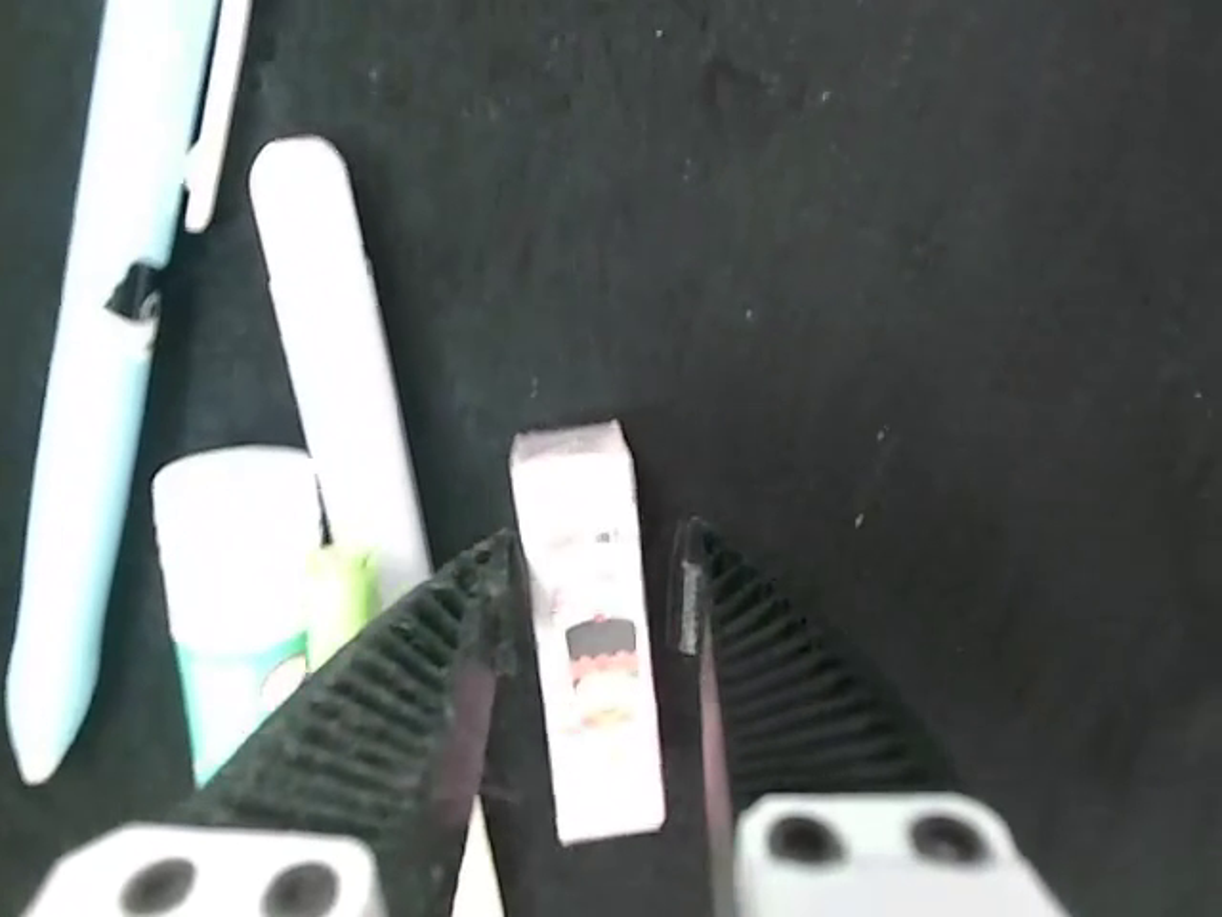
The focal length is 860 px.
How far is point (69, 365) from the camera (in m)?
0.119
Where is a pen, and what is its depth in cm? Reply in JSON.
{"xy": [105, 383], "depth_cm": 12.1}
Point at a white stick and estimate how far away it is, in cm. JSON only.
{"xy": [346, 363], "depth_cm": 12.0}
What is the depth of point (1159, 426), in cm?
13.1
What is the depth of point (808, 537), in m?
0.135
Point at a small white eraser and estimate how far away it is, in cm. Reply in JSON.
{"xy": [583, 652], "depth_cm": 12.3}
